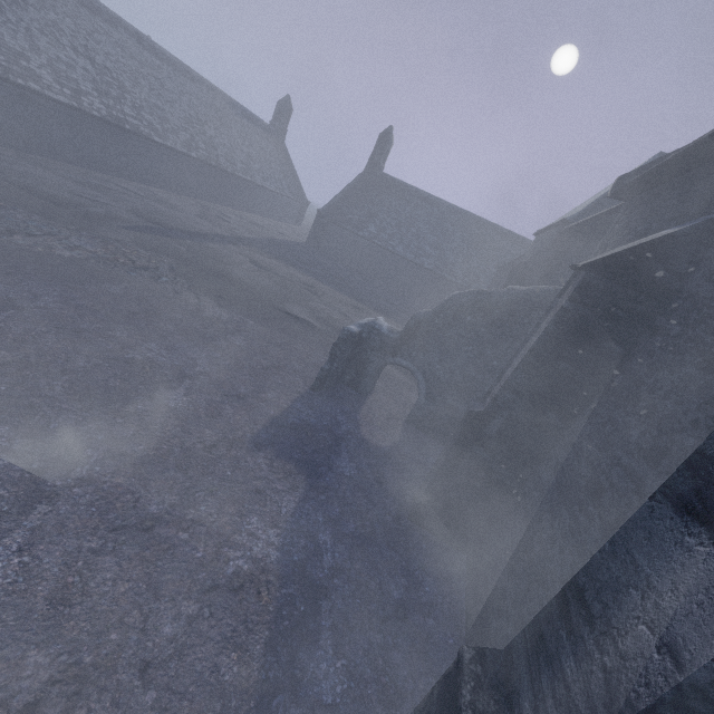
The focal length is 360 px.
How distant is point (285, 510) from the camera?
525 cm

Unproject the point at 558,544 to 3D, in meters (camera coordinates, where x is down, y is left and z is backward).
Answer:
(2.03, -2.18, -3.86)

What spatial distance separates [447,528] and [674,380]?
13.0 feet

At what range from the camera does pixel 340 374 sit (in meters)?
9.54

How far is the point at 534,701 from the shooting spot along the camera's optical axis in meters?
1.56

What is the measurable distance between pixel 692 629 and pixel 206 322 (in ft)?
33.1

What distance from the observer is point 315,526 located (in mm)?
5230

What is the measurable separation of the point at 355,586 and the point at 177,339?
6410 mm

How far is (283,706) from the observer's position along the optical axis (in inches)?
129

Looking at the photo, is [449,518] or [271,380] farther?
[271,380]

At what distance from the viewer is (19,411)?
4812 millimetres

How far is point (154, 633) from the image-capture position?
3.35 meters

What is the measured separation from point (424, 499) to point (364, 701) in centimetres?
286

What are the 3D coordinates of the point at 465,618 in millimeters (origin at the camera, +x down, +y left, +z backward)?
(3604, -1498, -4918)

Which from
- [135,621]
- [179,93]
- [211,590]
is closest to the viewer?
[135,621]

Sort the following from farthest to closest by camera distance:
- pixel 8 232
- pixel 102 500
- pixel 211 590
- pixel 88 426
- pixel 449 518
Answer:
1. pixel 8 232
2. pixel 449 518
3. pixel 88 426
4. pixel 102 500
5. pixel 211 590

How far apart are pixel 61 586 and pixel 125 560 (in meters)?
0.53

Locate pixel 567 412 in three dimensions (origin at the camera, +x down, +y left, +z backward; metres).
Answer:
(0.78, -2.97, -5.04)

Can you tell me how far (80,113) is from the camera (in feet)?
64.5

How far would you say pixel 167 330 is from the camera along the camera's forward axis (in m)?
8.38

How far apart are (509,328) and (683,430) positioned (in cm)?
530

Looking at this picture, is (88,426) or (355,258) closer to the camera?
(88,426)

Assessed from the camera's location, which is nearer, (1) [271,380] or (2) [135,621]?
(2) [135,621]
